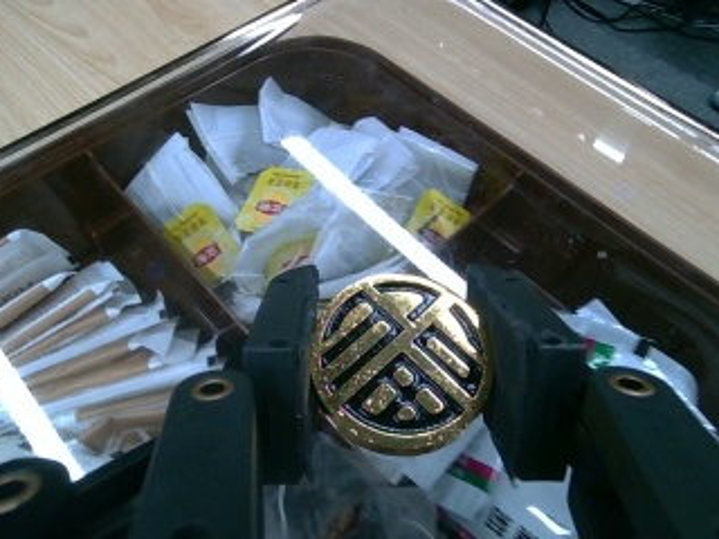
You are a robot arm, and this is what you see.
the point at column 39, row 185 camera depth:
0.184 meters.
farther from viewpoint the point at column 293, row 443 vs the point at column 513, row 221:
The point at column 513, row 221.
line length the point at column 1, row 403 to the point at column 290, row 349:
0.134 meters.
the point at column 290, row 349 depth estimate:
0.071 meters.
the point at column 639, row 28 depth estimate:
1.523 meters.
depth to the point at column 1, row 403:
0.151 meters.
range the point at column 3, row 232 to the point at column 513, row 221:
0.207 meters.
